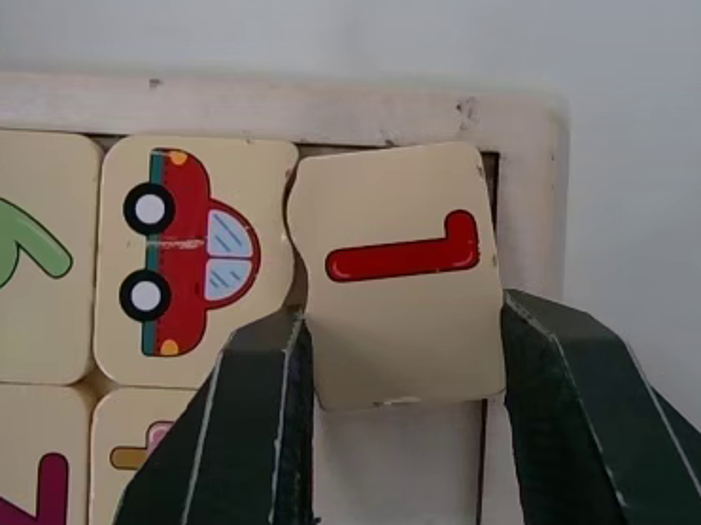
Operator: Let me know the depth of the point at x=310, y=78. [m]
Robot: 0.106 m
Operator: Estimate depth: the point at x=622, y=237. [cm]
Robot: 10.7 cm
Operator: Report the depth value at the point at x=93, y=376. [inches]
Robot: 4.0 in
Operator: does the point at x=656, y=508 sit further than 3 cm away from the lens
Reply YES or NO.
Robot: YES
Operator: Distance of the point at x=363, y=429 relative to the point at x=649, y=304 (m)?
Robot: 0.045 m
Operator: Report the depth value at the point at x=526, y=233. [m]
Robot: 0.104 m
